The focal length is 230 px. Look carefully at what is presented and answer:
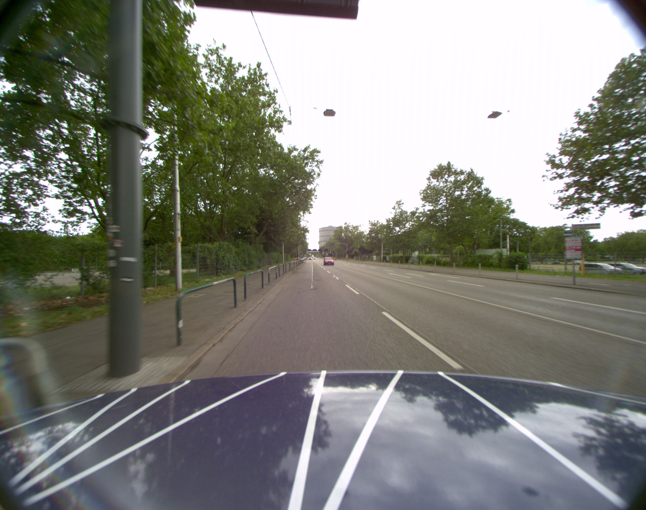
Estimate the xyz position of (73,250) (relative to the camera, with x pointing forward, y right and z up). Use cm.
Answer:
(837, -924, 25)

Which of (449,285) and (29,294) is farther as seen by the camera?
(449,285)

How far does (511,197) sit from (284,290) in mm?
55366

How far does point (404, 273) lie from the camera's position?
67.3 feet

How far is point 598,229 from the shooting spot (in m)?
11.0

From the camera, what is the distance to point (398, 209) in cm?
3965

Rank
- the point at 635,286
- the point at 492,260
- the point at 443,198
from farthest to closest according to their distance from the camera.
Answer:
the point at 443,198 > the point at 492,260 > the point at 635,286

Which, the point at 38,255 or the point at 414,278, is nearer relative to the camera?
the point at 38,255

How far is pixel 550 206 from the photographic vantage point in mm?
13227

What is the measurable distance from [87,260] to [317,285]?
386 inches

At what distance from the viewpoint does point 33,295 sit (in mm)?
7277

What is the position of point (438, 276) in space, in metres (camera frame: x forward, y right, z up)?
(18.43, 9.26, -1.53)

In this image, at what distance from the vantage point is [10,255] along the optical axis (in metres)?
6.69

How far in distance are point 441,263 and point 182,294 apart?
3024cm

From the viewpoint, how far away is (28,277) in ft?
23.3

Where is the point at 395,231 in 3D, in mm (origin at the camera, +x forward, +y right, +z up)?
(38698, 12215, 4471)

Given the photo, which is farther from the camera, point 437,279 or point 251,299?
point 437,279

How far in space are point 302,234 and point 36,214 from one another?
1503 inches

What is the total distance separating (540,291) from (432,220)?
16.9 metres

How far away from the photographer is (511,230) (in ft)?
128

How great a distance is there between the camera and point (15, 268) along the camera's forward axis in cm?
680

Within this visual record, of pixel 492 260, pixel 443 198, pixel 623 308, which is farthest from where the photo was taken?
pixel 443 198

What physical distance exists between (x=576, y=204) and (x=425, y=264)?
70.8 feet
